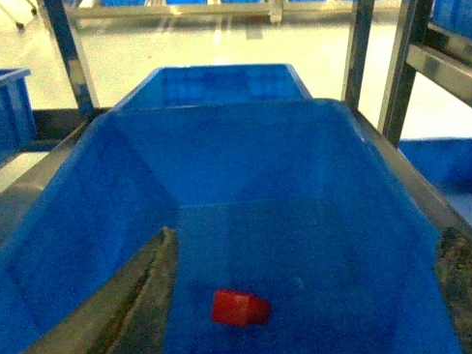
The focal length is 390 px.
How broad is the red block seen at <240, 308>?
35 millimeters
